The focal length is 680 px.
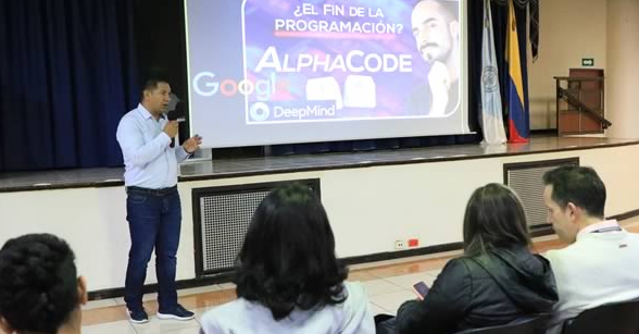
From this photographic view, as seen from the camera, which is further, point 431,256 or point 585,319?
point 431,256

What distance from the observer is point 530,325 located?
179cm

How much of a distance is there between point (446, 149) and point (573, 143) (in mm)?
1487

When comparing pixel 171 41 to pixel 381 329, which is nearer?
pixel 381 329

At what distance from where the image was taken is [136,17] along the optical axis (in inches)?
235

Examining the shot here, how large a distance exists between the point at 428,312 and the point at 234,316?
1.83 feet

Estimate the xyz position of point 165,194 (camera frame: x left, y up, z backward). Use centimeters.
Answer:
(90, -16, -401)

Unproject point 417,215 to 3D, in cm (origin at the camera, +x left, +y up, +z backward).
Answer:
(-83, -41, -566)

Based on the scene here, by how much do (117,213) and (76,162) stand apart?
4.53 feet

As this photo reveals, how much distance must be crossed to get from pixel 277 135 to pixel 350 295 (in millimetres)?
4487

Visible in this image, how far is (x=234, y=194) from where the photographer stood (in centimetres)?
495

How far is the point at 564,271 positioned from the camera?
2.01m

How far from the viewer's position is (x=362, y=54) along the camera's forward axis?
6.39m

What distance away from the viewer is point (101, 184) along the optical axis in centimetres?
460

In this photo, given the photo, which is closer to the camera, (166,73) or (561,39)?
(166,73)

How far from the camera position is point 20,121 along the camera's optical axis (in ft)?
18.3

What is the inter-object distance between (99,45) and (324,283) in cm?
479

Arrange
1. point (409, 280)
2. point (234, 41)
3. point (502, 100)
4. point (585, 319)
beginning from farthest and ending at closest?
point (502, 100), point (234, 41), point (409, 280), point (585, 319)

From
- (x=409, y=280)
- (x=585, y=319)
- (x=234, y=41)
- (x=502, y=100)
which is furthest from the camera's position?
(x=502, y=100)

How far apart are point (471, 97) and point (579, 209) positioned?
5.77 metres

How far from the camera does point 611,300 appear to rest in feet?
6.49

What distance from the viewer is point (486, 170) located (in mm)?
5971

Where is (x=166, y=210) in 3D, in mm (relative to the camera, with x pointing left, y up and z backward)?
(898, -258, -4043)
